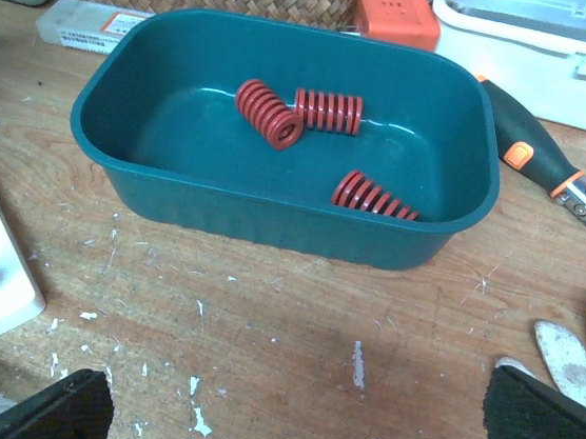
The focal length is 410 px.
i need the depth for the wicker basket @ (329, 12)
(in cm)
34.1 centimetres
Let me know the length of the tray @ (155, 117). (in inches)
9.5 inches
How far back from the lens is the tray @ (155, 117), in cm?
31.1 centimetres
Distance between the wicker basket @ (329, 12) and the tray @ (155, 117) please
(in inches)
6.7 inches
